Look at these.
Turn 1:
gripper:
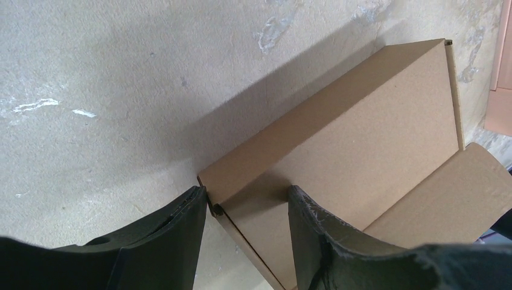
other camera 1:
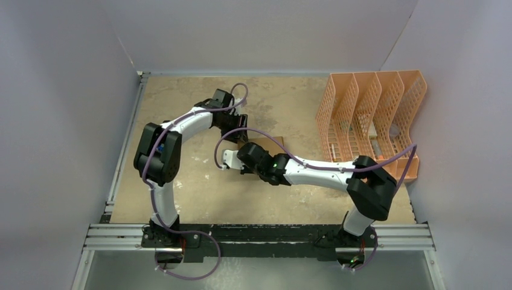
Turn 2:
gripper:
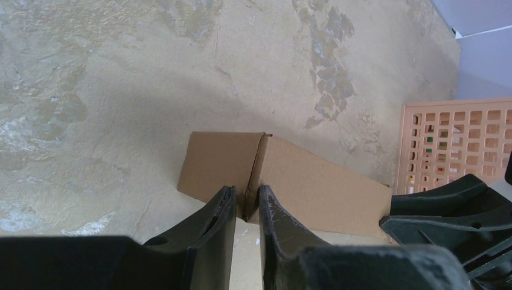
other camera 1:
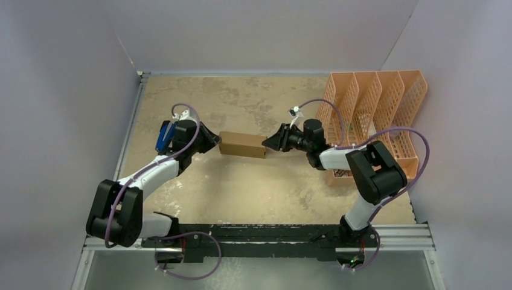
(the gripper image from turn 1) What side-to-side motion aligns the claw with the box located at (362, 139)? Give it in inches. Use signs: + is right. +2.8
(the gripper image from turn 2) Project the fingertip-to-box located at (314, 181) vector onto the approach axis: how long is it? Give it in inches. 0.8
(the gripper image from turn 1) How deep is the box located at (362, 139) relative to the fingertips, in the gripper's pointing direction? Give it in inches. 1.2
